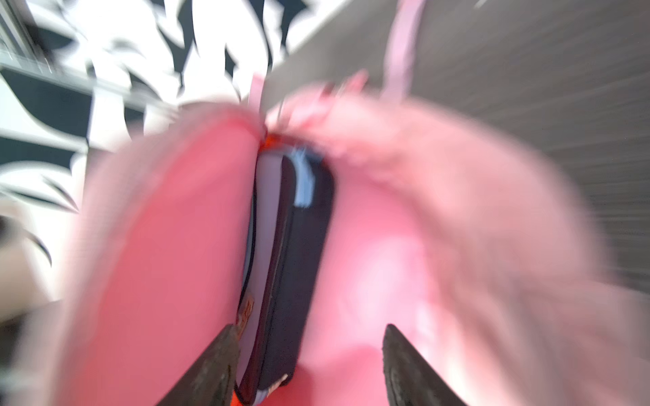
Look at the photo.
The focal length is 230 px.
> Can you tell how far the point at [494, 44] is from the camera?
~17.7 centimetres
> The point at [149, 104] is how far from the camera?
~66.3 centimetres
> How much distance lies between the point at [494, 44] and the point at [251, 50], point to point?
~41.6 centimetres
> What's the distance to the point at [251, 50] from the camera position?
~45.1 centimetres
> What's the z-distance of the point at [160, 15] from the camera?
~39.8 centimetres
> If I drew a straight line from the point at [198, 388] to the point at [274, 22], how long would it be?
~47.2 centimetres
> Relative to the camera, is the point at [198, 388] farther off than the point at [296, 265]?
No
> What depth would a depth sensor at the camera report for the point at [274, 22]?
~39.0 centimetres
